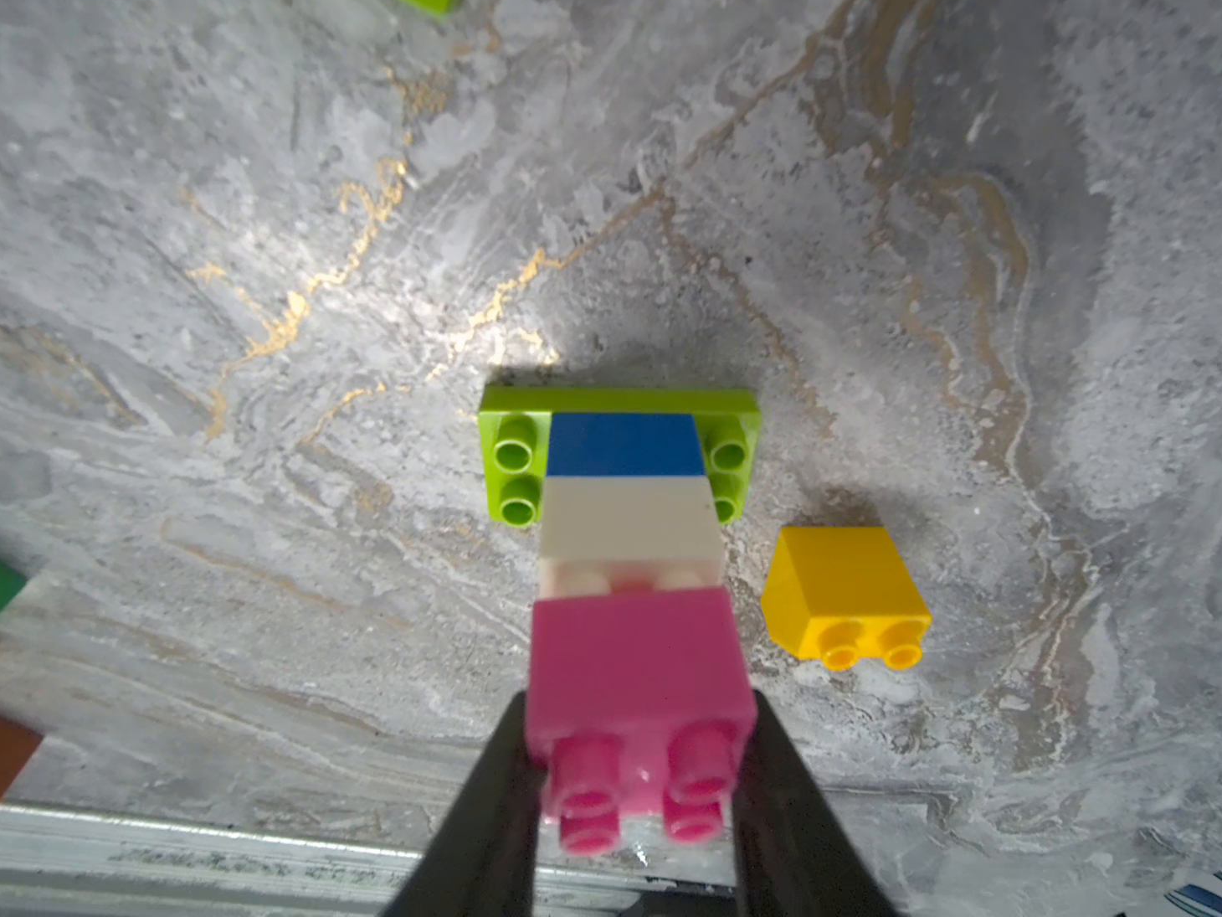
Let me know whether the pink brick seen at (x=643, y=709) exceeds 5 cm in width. no
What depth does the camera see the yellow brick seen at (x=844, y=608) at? Roughly 14.1 cm.
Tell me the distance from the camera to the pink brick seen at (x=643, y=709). Close to 7.7 cm.
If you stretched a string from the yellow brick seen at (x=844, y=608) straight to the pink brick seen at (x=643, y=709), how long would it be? 8.2 cm
